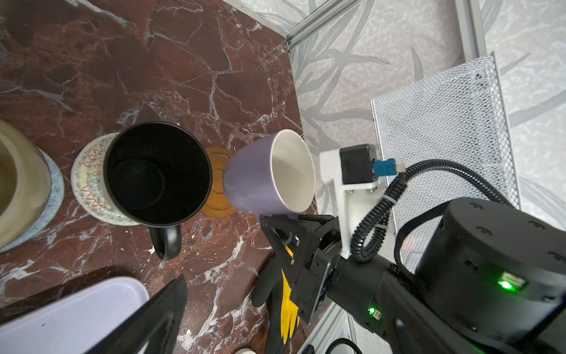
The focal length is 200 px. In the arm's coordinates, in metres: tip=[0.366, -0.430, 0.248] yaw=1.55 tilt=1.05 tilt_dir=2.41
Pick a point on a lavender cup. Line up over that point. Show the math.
Lavender cup: at (268, 177)
Where the gripper would land: (134, 255)
Offset right in the picture ≈ 0.054 m
Offset up in the picture ≈ 0.073 m
Picture right, in the arm's axes = (cos(yaw), sin(yaw)) = (cos(1.55), sin(1.55)) = (0.021, 1.000)
Picture up, in the arm's axes = (-sin(yaw), cos(yaw)) = (-1.000, 0.021)
Move = offset right * picture right + offset up * picture up = 0.054 * (0.021, 1.000) + 0.073 * (-1.000, 0.021) = (-0.072, 0.056) m
New position = tip + move = (0.366, -0.430) + (-0.072, 0.056) = (0.294, -0.374) m
Length of the move = sqrt((-0.072)^2 + 0.056^2) = 0.091 m
Already lined up (within 0.02 m)? 0.091 >= 0.02, so no
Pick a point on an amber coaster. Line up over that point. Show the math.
Amber coaster: at (217, 208)
Where the gripper would land: (134, 255)
Offset right in the picture ≈ 0.099 m
Offset up in the picture ≈ 0.060 m
Picture right, in the arm's axes = (cos(yaw), sin(yaw)) = (cos(1.55), sin(1.55)) = (0.021, 1.000)
Picture up, in the arm's axes = (-sin(yaw), cos(yaw)) = (-1.000, 0.021)
Move = offset right * picture right + offset up * picture up = 0.099 * (0.021, 1.000) + 0.060 * (-1.000, 0.021) = (-0.058, 0.100) m
New position = tip + move = (0.366, -0.430) + (-0.058, 0.100) = (0.308, -0.330) m
Length of the move = sqrt((-0.058)^2 + 0.100^2) = 0.116 m
Already lined up (within 0.02 m)? 0.116 >= 0.02, so no
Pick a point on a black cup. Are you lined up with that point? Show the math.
Black cup: at (158, 170)
Where the gripper would land: (134, 255)
Offset right in the picture ≈ 0.006 m
Offset up in the picture ≈ 0.098 m
Picture right, in the arm's axes = (cos(yaw), sin(yaw)) = (cos(1.55), sin(1.55)) = (0.021, 1.000)
Picture up, in the arm's axes = (-sin(yaw), cos(yaw)) = (-1.000, 0.021)
Move = offset right * picture right + offset up * picture up = 0.006 * (0.021, 1.000) + 0.098 * (-1.000, 0.021) = (-0.098, 0.008) m
New position = tip + move = (0.366, -0.430) + (-0.098, 0.008) = (0.268, -0.422) m
Length of the move = sqrt((-0.098)^2 + 0.008^2) = 0.098 m
Lined up (within 0.02 m)? 0.098 >= 0.02, so no
